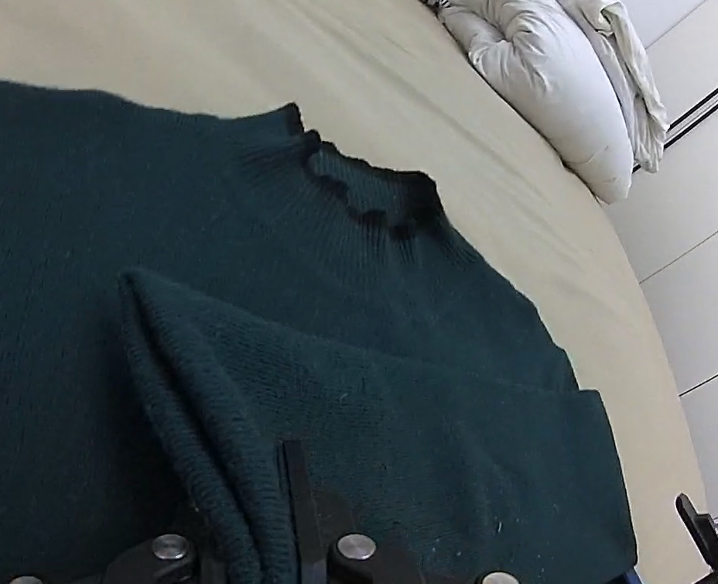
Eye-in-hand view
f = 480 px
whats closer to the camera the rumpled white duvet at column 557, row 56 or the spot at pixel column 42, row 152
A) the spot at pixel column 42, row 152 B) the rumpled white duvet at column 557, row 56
A)
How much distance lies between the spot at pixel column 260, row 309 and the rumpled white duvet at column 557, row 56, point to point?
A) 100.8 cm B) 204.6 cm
A)
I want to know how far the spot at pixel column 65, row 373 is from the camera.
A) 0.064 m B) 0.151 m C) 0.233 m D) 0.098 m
D)
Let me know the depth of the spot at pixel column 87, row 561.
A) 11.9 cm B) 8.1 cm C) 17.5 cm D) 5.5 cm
B)
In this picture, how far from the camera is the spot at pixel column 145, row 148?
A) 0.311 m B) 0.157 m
B)
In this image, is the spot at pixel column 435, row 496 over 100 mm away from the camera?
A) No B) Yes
B)
